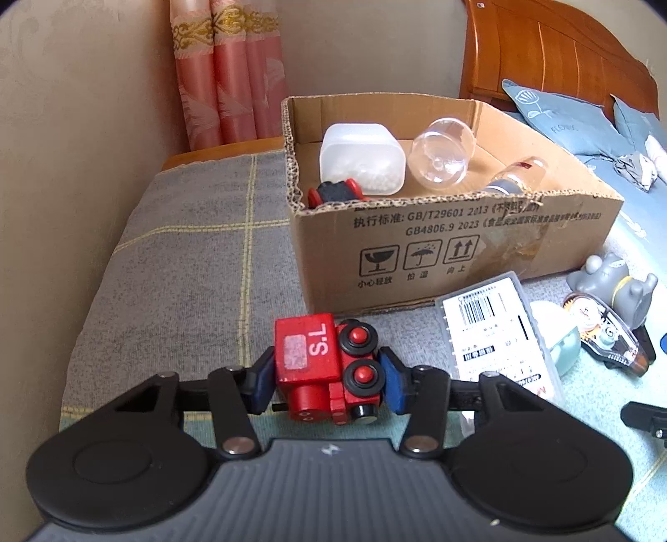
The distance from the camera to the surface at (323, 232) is 0.135 m.
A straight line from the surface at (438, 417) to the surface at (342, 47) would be 1.216 m long.
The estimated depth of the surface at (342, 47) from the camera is 0.904 m.
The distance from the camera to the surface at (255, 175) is 0.305 m.
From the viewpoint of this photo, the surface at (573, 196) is 0.142 m away.
